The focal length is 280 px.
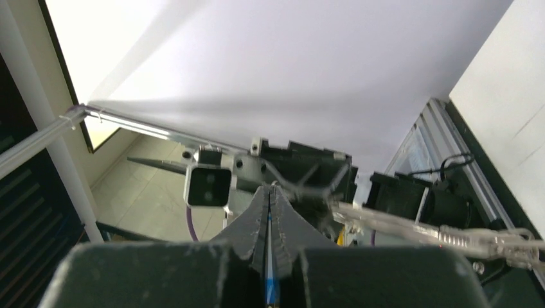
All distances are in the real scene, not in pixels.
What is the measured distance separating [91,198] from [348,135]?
259.0cm

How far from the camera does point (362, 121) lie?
704 mm

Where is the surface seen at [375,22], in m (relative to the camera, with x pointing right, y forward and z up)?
(0.203, 0.547, 0.266)

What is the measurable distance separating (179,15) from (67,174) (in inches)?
87.37

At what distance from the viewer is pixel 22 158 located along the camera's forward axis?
2.206 ft

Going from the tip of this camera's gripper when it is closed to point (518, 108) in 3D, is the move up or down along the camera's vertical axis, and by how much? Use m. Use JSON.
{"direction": "up", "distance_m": 0.083}

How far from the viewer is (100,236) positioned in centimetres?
279.4

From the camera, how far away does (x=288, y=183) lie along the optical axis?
22.0cm

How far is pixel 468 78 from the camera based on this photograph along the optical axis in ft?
1.651

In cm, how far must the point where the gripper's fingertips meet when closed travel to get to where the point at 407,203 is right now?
31.3

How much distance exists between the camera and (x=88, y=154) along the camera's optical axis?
271.5 centimetres

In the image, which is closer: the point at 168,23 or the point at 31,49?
the point at 168,23

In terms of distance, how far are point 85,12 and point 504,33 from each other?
86.1cm

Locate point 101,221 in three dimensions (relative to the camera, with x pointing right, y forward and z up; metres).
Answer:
(-1.700, 2.733, -0.650)

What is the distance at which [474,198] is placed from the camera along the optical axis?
0.413 meters

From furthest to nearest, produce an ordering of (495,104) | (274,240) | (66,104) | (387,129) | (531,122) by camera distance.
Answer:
(66,104) > (387,129) > (495,104) > (531,122) > (274,240)

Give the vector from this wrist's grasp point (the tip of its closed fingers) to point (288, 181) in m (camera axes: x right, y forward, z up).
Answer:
(0.014, 0.078, -0.003)

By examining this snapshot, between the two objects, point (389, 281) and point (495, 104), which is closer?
point (389, 281)

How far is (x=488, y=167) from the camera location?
0.402m

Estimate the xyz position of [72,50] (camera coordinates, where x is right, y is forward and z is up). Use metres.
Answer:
(-1.490, 2.044, 0.791)

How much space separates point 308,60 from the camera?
627 mm

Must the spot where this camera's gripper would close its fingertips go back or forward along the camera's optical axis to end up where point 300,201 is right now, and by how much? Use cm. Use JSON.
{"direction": "forward", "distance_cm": 5.0}

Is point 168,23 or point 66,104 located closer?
point 168,23

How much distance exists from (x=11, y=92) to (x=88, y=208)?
1.185m

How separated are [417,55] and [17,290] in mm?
3130

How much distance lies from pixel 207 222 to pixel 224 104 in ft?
7.418

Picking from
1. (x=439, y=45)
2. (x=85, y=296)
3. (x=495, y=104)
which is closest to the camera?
(x=85, y=296)
